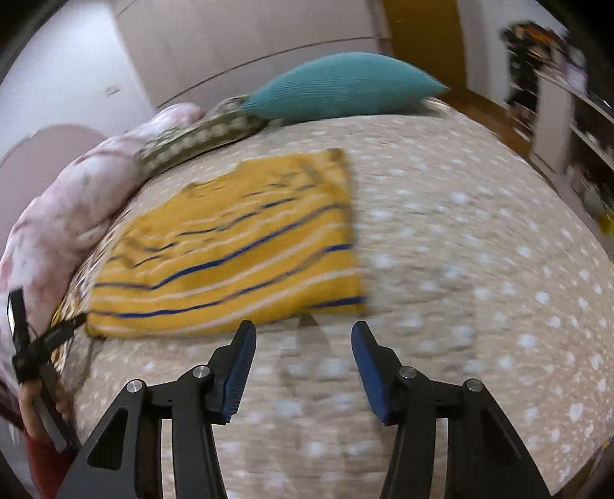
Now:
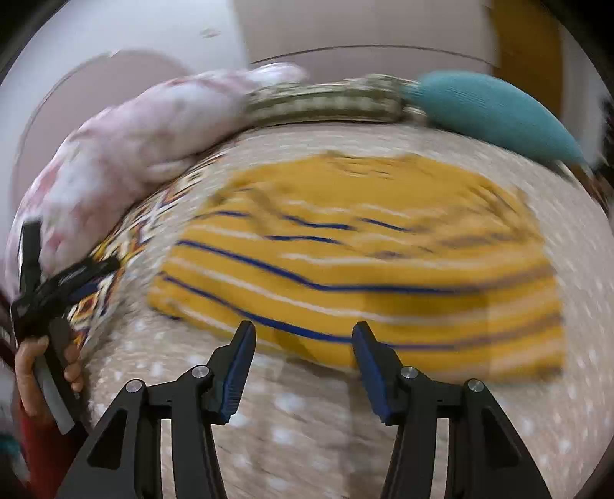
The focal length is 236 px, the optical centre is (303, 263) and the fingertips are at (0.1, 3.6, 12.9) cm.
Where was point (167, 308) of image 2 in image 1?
[91, 331]
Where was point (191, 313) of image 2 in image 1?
[103, 328]
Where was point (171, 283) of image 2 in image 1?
[92, 313]
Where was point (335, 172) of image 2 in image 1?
[187, 201]
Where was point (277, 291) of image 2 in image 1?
[133, 297]
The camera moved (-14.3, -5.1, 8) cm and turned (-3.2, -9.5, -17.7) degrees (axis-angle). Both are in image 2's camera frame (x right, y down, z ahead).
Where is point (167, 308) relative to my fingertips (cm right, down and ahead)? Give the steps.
In image 1: (91, 331)
Lens distortion: too large to triangulate
Depth ≈ 20.8 cm
Right of the camera ≈ -13.8 cm
Down from the camera ≈ 4.6 cm
Offset = (right, down, depth) - fingertips = (-13.8, 4.6, 20.8) - (0.1, 3.6, 12.9) = (-13.9, 1.0, 7.9) cm
Between the fingers? no
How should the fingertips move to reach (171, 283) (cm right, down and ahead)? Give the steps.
In image 1: (92, 313)
Lens distortion: too large to triangulate
Depth ≈ 21.2 cm
Right of the camera ≈ -13.3 cm
Down from the camera ≈ 2.0 cm
Offset = (right, down, depth) - fingertips = (-13.3, 2.0, 21.2) - (0.1, 3.6, 12.9) = (-13.4, -1.6, 8.3) cm
Between the fingers? no
